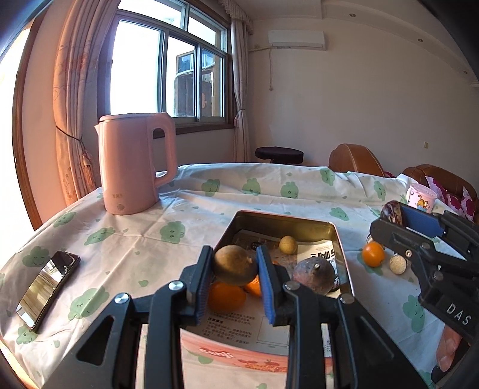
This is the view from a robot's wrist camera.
From this photo, how wide is the small pale yellow fruit located at (288,244)? Measure in centimetres.
around 2.6 cm

The round brown fruit located at (235,266) and the pink kettle located at (134,165): which is further from the camera?
the pink kettle

closer one? the small pale yellow fruit located at (288,244) / the dark stool located at (278,154)
the small pale yellow fruit

